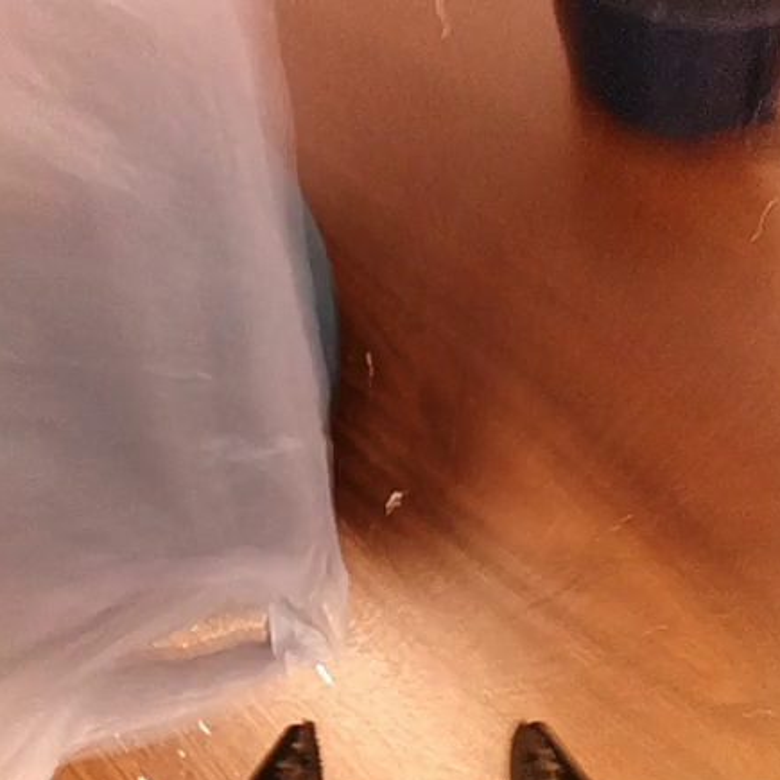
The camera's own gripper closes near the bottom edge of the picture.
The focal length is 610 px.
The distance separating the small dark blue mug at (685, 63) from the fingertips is 0.179 m.
